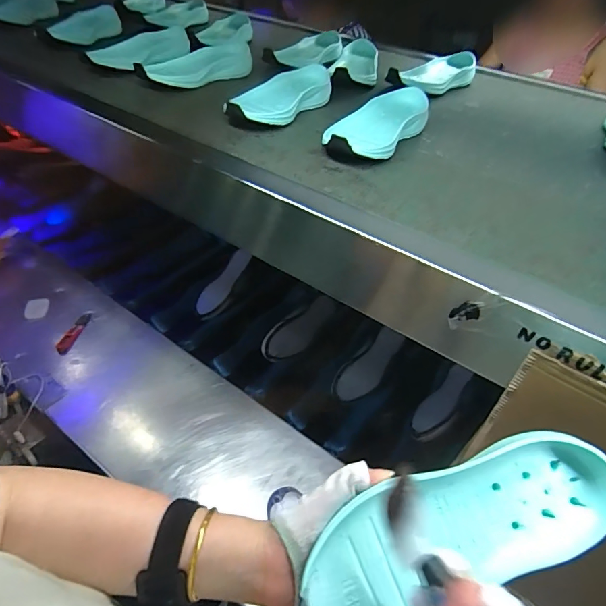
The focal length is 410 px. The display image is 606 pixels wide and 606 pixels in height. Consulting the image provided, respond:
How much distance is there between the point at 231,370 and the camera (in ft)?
2.726

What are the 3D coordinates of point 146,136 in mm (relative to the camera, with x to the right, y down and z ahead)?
(-200, -212, 519)

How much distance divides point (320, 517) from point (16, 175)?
138.7 centimetres

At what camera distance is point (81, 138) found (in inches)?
23.16

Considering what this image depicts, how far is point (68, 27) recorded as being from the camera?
834 mm

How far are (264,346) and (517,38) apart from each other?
132.2 cm

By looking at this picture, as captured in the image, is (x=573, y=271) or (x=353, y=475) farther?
(x=573, y=271)

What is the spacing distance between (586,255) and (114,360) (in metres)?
0.748

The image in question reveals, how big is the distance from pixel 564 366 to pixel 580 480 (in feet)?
0.287

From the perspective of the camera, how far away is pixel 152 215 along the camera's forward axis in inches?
45.26

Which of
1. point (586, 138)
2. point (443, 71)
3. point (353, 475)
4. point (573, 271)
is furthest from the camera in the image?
point (443, 71)

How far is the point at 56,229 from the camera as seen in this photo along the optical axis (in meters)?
1.117

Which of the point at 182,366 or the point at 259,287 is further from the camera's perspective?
the point at 259,287

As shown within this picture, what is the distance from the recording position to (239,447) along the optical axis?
0.655 m

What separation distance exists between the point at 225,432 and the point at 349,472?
41.5 centimetres

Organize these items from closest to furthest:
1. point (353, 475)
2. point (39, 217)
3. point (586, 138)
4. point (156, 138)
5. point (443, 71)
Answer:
point (353, 475), point (156, 138), point (586, 138), point (443, 71), point (39, 217)

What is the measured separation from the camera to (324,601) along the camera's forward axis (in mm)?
261

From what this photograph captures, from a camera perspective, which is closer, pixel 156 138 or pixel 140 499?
pixel 140 499

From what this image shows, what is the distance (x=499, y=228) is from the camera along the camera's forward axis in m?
0.426

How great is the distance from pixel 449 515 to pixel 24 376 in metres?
0.723

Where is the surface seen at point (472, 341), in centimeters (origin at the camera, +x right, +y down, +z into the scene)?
(29.3, 6.6, 70.5)

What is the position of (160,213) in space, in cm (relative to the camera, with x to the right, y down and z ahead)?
(-40.1, -25.1, 114.6)

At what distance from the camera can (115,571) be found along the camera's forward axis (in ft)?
0.913
